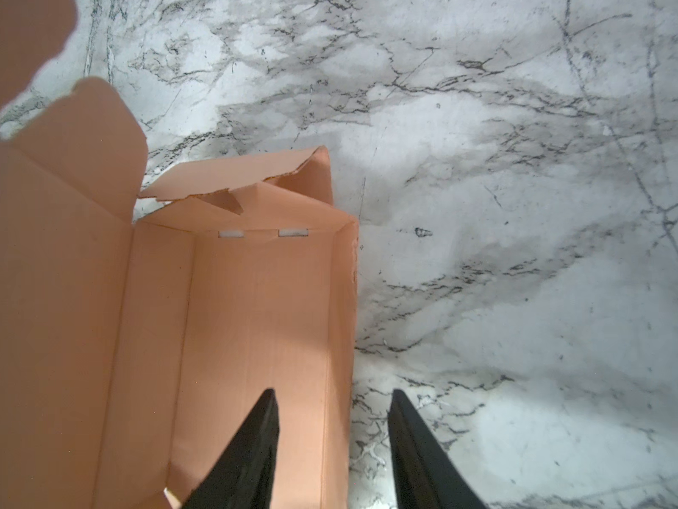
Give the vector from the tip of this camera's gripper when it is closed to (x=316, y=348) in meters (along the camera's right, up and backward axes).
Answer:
(-0.012, 0.001, -0.061)

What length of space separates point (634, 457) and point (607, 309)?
0.05 meters

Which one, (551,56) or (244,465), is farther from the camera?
(551,56)

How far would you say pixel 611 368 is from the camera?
0.398 ft

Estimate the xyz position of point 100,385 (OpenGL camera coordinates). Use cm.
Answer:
(-11.5, -5.9, -13.7)

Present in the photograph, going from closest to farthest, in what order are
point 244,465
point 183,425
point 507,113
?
point 244,465, point 507,113, point 183,425

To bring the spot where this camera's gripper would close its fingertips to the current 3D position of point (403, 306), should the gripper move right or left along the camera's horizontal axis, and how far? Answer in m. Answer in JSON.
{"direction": "right", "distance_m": 0.034}

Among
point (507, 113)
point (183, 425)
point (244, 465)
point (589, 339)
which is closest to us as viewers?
point (244, 465)

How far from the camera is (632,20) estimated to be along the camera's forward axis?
0.444 ft

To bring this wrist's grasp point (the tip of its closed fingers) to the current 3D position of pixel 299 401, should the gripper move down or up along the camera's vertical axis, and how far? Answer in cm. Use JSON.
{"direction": "down", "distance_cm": 2.6}

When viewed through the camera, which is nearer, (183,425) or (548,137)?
(548,137)

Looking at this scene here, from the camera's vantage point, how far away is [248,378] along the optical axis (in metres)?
0.17

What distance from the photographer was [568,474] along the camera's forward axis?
121 millimetres

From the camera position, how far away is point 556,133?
139mm

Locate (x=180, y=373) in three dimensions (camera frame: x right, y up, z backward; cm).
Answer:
(-10.0, -6.9, -18.0)

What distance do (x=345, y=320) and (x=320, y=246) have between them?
0.136 ft

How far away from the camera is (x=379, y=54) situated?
0.17m

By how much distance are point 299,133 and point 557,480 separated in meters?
0.21

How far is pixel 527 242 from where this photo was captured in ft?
0.45

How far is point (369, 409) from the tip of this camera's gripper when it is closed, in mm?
57

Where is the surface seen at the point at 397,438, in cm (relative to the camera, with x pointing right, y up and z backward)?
(1.7, -5.1, -8.6)

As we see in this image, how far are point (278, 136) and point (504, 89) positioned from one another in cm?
13.2

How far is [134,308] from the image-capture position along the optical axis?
0.15 m

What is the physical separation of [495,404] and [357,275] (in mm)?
84

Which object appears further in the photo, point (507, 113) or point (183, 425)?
point (183, 425)

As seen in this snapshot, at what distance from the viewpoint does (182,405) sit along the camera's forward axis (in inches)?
6.94

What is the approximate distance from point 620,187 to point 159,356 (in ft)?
0.82
